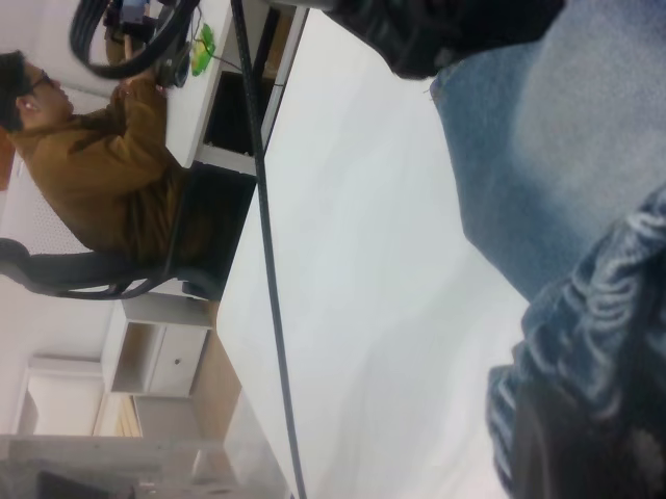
am i right that point (311, 312) is further from camera than point (41, 160)
Reply YES or NO. Answer: NO.
Camera-to-person at (93, 157) range in feet? Answer in a sentence. Answer: The picture puts the person at (93, 157) at a depth of 5.8ft.
How far does point (510, 59) lie from the point of view of this shot in feet? Answer in a sentence. Answer: The camera depth at point (510, 59) is 1.4ft.
